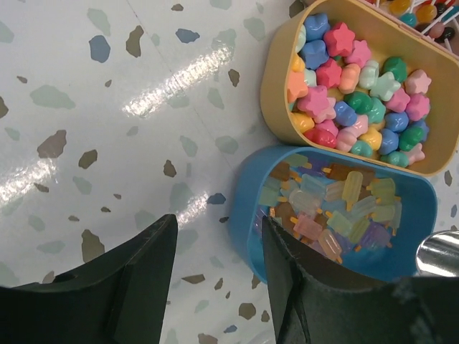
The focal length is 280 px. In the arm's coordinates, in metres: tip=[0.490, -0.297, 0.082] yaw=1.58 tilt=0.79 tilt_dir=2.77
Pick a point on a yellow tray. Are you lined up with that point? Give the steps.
Yellow tray: pixel (389, 39)
Spot straight below the gripper: (191, 197)
Offset right in the picture ≈ 0.152 m
Offset up in the picture ≈ 0.122 m
Picture right, in the arm's axes = (cos(yaw), sin(yaw)) = (cos(1.58), sin(1.58)) = (-0.009, 1.000)
Picture up, in the arm's axes = (-sin(yaw), cos(yaw)) = (-1.000, -0.009)
Move = offset right * picture right + offset up * picture up = 0.152 * (-0.009, 1.000) + 0.122 * (-1.000, -0.009) = (-0.123, 0.151) m
Goal = tip + move = (0.490, -0.297) + (-0.123, 0.151) = (0.367, -0.146) m
Distance to move = sqrt((-0.123)^2 + 0.151^2) = 0.195 m
Lined up (within 0.02 m)? 0.195 >= 0.02, so no
